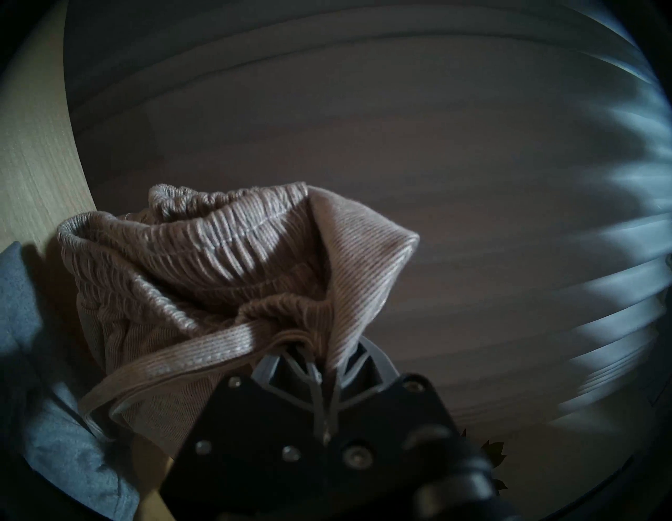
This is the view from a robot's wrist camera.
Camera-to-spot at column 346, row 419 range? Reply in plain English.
Somewhere near 6.6 cm.
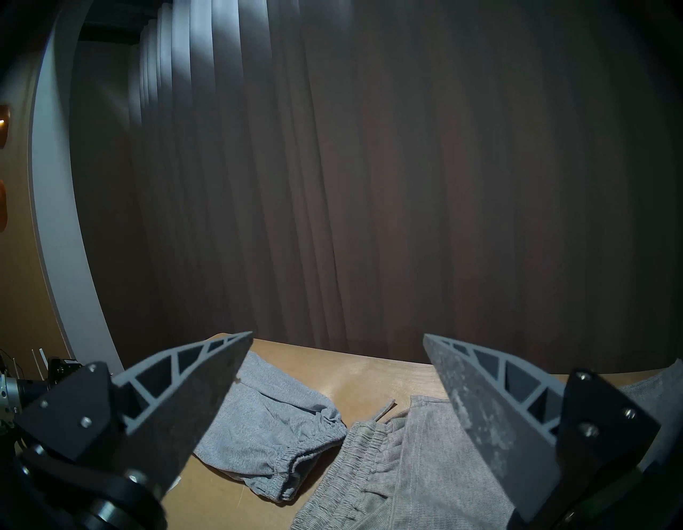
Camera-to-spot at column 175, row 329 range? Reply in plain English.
Somewhere near 205.4 cm.
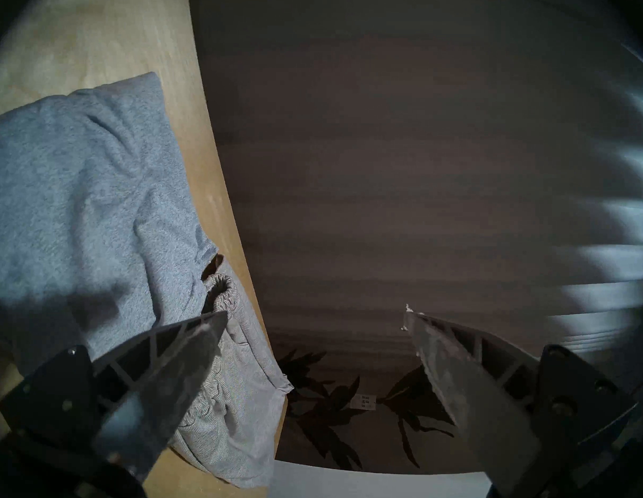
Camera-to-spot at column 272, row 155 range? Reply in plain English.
Somewhere near 84.6 cm.
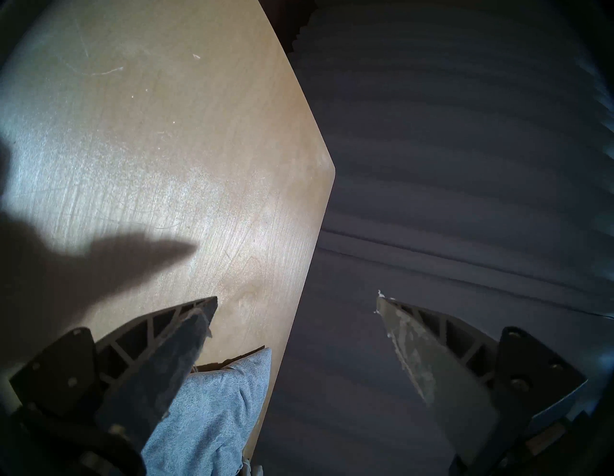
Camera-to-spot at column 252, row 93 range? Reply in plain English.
Somewhere near 20.6 cm.
